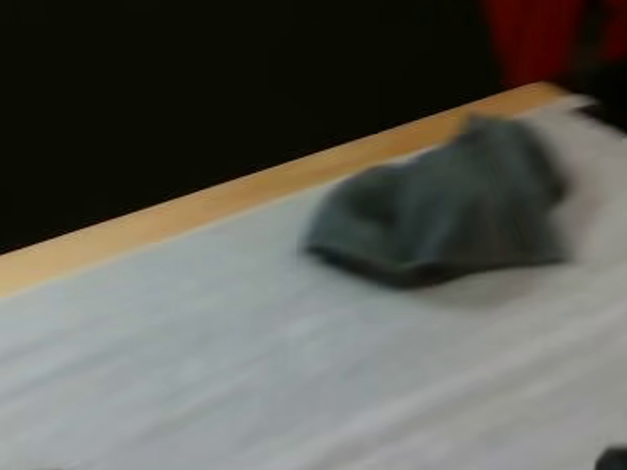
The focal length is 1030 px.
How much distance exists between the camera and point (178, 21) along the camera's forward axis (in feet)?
3.279

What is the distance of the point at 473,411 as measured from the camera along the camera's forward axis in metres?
0.624

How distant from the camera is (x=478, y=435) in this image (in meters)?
0.603

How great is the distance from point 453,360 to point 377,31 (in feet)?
1.702

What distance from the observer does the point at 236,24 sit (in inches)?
40.51

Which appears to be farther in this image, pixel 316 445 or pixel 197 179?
pixel 197 179

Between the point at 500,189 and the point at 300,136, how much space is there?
0.357 meters

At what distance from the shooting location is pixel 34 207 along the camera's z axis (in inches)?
40.60

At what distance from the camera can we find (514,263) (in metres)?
0.744

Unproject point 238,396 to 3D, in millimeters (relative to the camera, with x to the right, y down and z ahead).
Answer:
(-48, 102, 651)

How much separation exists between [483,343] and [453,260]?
66mm

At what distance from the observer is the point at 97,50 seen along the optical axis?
980mm

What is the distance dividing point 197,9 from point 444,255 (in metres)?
0.419

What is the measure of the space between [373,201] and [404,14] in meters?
0.370

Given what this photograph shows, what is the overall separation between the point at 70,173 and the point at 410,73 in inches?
15.06

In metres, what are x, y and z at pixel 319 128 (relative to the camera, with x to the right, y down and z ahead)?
(0.006, -0.117, 1.125)

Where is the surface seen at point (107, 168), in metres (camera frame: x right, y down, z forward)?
(-0.210, -0.067, 1.047)

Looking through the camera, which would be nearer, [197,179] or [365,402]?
[365,402]

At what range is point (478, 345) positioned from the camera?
68.8 centimetres

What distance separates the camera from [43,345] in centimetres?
71.5

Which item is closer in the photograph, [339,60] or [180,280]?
[180,280]
